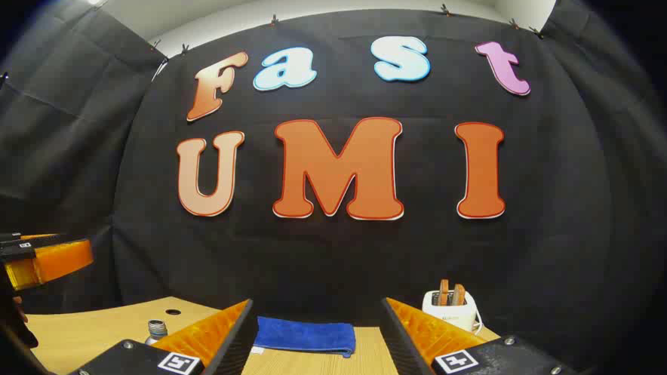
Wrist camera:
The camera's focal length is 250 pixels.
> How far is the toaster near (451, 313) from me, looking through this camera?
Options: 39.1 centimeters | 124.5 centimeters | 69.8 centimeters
39.1 centimeters
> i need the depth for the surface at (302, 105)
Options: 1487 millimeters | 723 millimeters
723 millimeters
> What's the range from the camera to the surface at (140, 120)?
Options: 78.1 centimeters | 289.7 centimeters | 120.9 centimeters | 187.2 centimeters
78.1 centimeters
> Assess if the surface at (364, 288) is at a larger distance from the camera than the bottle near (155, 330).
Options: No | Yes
Yes
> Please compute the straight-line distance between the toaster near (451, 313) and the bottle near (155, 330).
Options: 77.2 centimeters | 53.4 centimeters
53.4 centimeters
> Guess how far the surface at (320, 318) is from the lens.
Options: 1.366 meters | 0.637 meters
0.637 meters
